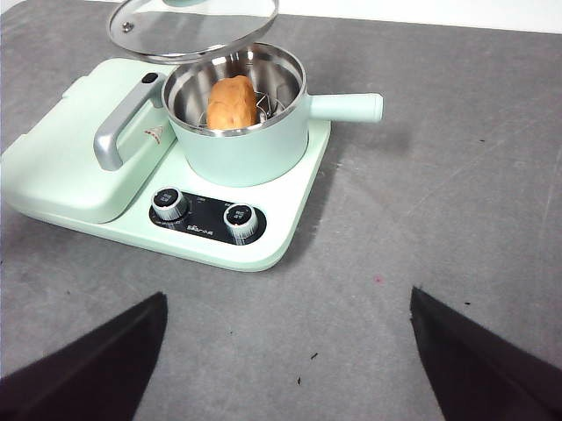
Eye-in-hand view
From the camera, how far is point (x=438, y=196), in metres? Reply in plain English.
The range from the camera to point (x=438, y=196) is 0.49 m.
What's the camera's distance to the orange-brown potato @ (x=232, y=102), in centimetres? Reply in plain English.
The orange-brown potato @ (x=232, y=102) appears at a camera distance of 41 cm.
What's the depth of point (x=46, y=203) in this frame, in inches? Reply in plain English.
Measured from the camera, point (x=46, y=203) is 17 in away.
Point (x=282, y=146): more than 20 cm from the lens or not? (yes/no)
Yes
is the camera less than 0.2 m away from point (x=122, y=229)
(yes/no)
No
